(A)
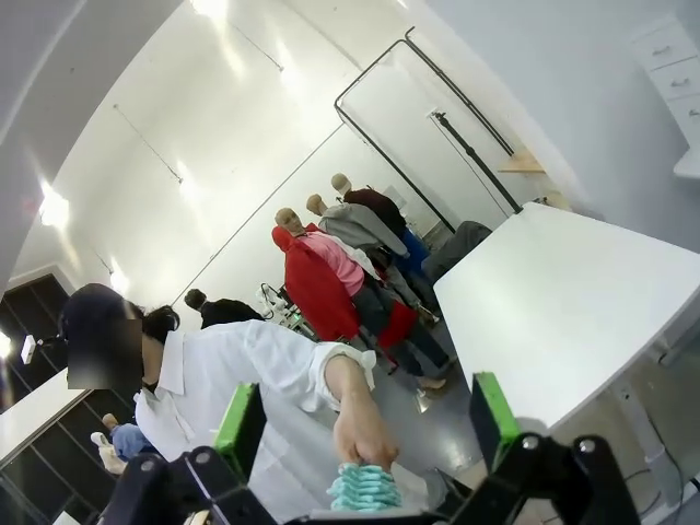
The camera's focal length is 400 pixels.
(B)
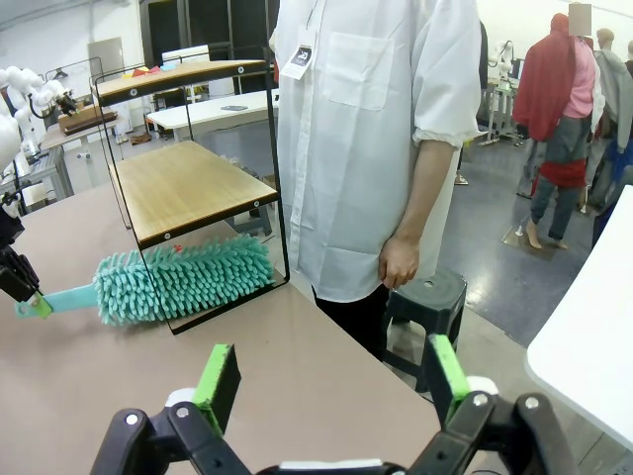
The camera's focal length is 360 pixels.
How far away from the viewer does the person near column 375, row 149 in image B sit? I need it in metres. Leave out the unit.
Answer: 0.62
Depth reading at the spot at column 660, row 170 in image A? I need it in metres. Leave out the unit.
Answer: 1.12
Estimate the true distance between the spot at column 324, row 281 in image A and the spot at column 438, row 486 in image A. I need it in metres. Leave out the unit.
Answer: 1.46
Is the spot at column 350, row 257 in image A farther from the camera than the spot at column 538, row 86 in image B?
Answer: Yes.
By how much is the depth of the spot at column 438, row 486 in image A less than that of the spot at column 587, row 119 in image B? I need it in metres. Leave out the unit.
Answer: 0.25
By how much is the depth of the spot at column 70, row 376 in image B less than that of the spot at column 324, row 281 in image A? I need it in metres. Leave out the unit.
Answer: 2.04
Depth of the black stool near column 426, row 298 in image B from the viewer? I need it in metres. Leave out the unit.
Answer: 1.16
